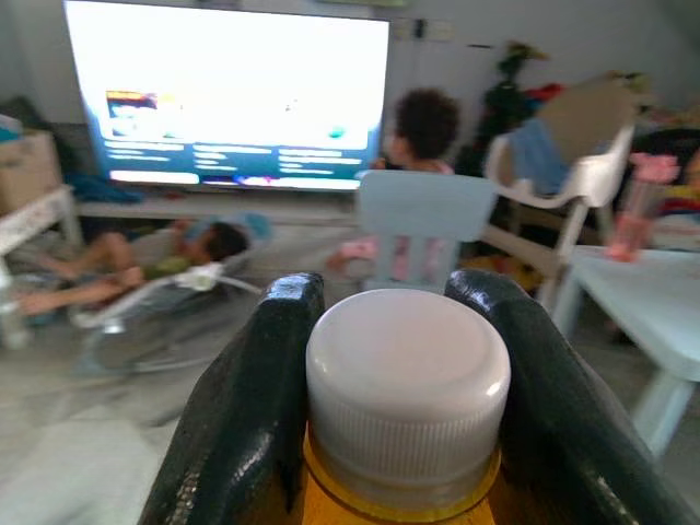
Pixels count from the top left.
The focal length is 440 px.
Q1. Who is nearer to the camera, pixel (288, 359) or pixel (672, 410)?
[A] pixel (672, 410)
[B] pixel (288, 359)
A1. B

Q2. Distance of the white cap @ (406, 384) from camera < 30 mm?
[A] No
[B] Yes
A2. A

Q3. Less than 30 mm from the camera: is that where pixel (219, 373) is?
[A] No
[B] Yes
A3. A

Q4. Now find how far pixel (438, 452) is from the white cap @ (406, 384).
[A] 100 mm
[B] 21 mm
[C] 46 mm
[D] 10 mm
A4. D

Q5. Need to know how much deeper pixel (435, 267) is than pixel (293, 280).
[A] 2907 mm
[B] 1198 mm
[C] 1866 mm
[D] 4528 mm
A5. B

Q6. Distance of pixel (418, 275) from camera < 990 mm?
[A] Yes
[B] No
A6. B

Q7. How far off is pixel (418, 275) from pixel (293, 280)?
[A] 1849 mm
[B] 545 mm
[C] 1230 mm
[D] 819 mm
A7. C

